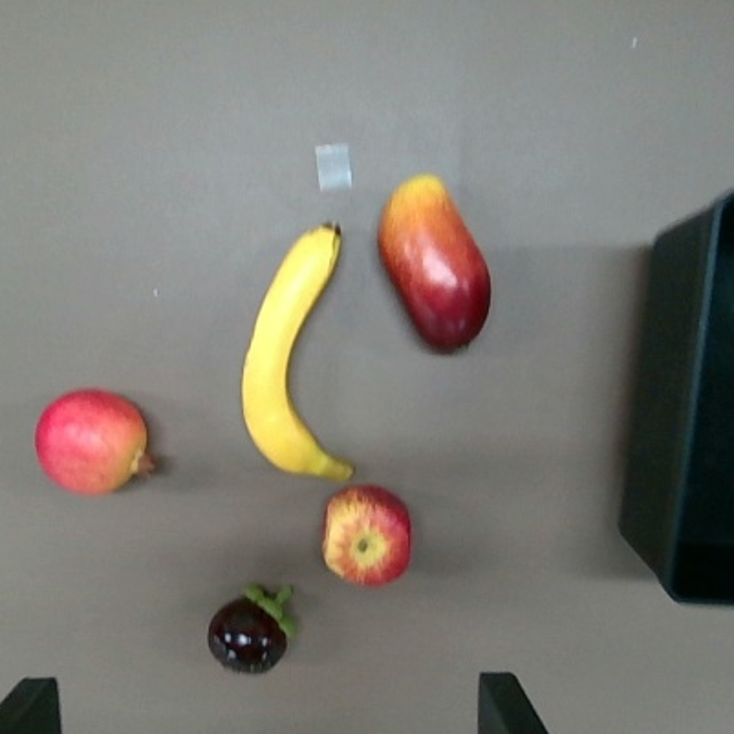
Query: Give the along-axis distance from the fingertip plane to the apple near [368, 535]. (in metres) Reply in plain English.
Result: The apple near [368, 535] is 0.339 m ahead.
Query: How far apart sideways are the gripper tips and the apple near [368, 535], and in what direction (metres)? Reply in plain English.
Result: Estimate: 0.045 m right.
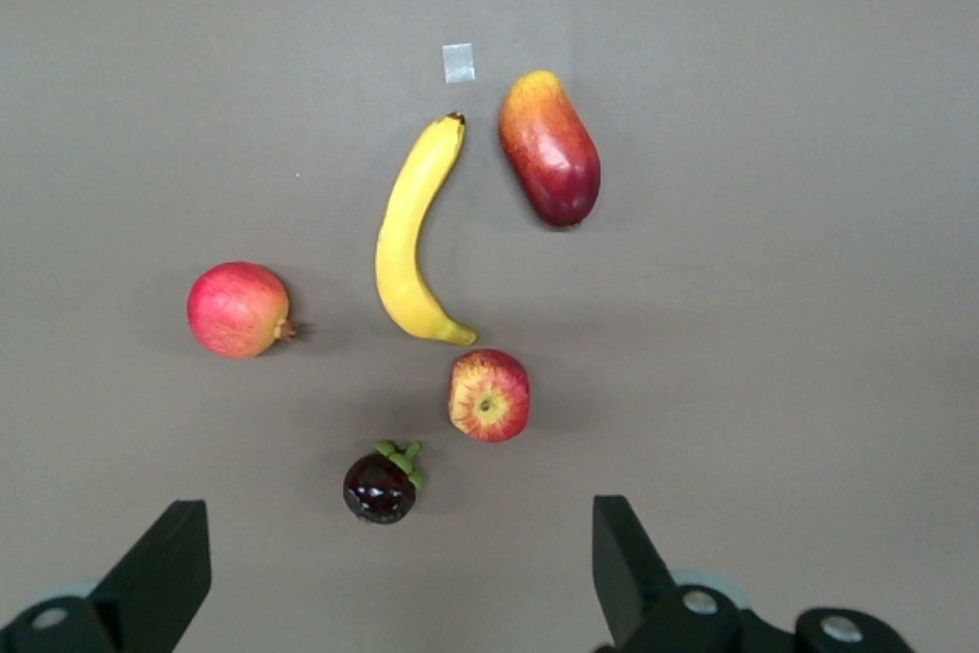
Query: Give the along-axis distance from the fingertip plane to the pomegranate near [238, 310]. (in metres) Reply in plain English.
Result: The pomegranate near [238, 310] is 0.331 m ahead.
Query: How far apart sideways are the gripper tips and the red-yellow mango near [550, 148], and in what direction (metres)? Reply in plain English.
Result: Estimate: 0.088 m right.
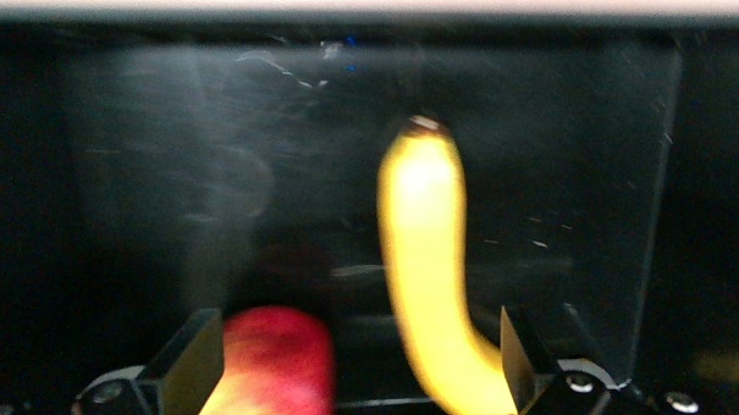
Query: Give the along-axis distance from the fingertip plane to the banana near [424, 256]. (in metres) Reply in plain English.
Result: The banana near [424, 256] is 0.064 m ahead.
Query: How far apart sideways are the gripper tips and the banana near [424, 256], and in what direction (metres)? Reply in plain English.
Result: Estimate: 0.025 m right.
